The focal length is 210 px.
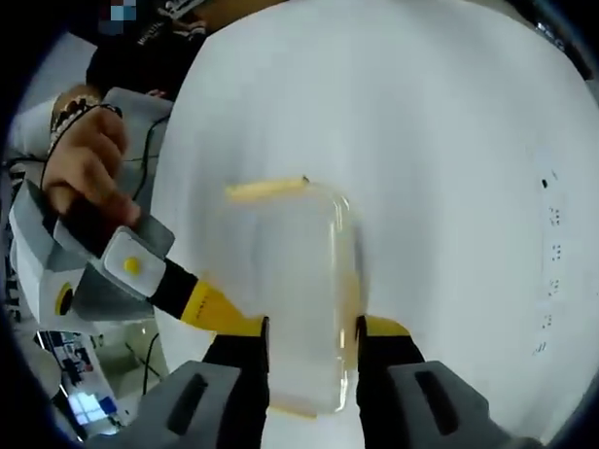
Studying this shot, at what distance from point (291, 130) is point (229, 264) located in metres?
0.17

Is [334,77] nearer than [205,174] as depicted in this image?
Yes

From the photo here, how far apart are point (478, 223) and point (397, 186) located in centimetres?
9.2

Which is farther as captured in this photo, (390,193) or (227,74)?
(227,74)

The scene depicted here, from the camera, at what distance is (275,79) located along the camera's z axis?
0.766 feet

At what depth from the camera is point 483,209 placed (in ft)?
0.45

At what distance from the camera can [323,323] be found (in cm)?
18.5

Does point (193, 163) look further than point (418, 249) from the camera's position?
Yes

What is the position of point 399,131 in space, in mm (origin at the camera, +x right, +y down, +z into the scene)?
(98, -94, 174)

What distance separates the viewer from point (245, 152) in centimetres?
23.5

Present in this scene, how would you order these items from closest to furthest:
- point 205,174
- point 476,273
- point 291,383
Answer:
point 476,273
point 291,383
point 205,174

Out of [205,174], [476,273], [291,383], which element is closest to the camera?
[476,273]

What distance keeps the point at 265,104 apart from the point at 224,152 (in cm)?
8.3

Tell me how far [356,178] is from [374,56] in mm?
180

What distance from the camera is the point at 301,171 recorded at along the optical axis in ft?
0.67

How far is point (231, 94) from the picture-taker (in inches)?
10.22

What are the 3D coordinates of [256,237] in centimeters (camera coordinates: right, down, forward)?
(-4.7, 1.4, 21.8)

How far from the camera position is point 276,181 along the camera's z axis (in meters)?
0.21

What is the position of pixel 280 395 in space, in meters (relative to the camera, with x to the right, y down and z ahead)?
(-0.027, 0.214, 0.193)

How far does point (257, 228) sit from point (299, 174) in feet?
0.24

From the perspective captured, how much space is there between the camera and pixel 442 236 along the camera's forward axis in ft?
0.50

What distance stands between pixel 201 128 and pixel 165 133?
0.13 metres

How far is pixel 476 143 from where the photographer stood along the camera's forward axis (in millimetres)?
142
